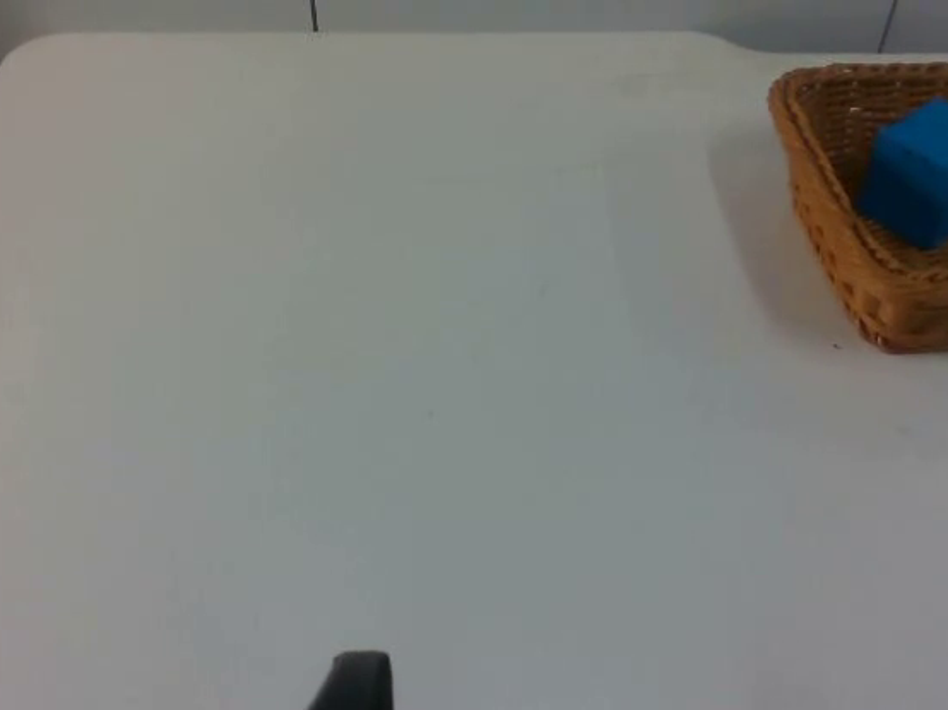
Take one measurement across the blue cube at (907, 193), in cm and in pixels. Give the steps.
Real size ≈ 6.3 cm
Endpoints: (907, 117), (907, 240)
Size in the image = 240 − 117 = 123 px
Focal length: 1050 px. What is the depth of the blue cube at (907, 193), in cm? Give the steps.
Distance from the camera = focal length × real size / size in the image = 1050 × 6.3 / 123 = 53.8 cm
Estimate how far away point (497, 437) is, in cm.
49.8
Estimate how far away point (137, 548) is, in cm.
45.4
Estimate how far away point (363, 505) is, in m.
0.470
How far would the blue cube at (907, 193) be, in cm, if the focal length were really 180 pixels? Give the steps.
Distance from the camera = focal length × real size / size in the image = 180 × 6.3 / 123 = 9.2 cm
